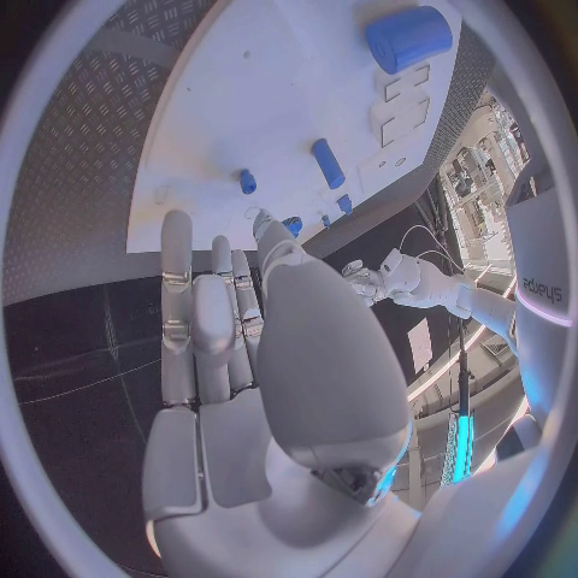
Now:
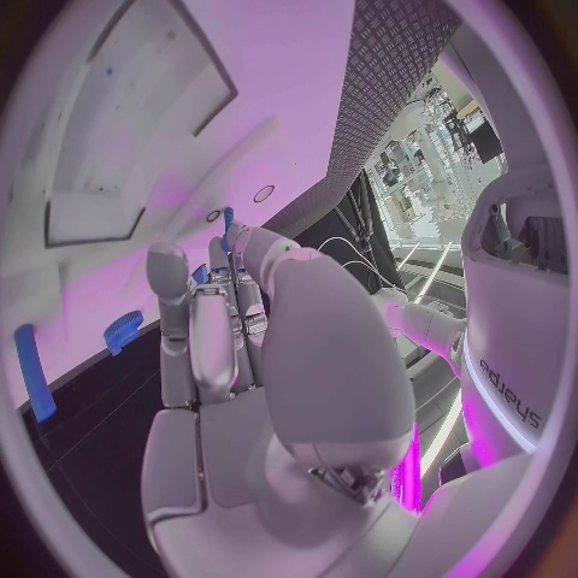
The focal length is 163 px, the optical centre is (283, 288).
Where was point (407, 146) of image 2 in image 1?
[478, 154]
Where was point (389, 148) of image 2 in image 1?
[461, 156]
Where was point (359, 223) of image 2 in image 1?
[436, 220]
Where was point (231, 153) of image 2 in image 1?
[404, 136]
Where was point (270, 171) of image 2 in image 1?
[406, 150]
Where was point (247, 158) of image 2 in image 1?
[405, 140]
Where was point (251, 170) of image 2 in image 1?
[403, 146]
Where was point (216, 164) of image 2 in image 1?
[400, 138]
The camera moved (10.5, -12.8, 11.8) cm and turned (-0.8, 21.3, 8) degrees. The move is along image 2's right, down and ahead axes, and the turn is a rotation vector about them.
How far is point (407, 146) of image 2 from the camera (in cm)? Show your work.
Match in image 1: (478, 154)
Lens distortion: too large to triangulate
Depth ≈ 199.5 cm
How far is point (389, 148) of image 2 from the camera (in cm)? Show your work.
Match in image 1: (461, 156)
Lens distortion: too large to triangulate
Depth ≈ 233.5 cm
